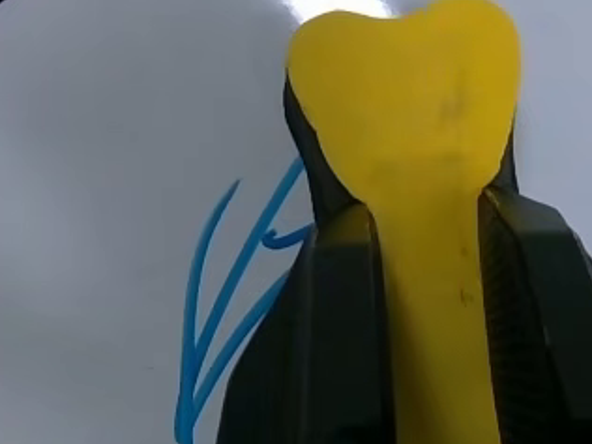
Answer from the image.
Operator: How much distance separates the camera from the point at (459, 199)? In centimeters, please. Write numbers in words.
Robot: ten centimetres
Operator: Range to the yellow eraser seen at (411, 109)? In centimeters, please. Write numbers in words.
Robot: eleven centimetres
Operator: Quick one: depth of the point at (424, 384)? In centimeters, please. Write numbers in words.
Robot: ten centimetres
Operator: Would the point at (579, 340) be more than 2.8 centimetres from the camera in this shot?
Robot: yes
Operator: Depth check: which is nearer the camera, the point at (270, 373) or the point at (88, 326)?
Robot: the point at (270, 373)
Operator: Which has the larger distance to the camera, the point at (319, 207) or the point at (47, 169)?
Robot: the point at (47, 169)
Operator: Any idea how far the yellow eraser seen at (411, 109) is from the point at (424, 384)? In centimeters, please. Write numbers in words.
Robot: four centimetres
